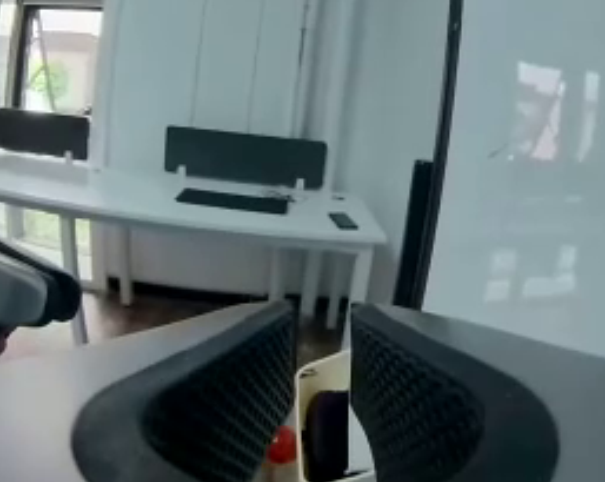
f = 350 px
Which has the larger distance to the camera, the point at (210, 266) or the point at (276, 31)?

point at (210, 266)

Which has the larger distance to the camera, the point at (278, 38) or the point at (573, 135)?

point at (278, 38)

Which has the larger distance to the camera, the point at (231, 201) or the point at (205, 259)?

point at (205, 259)

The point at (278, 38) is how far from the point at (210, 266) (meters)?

1.30

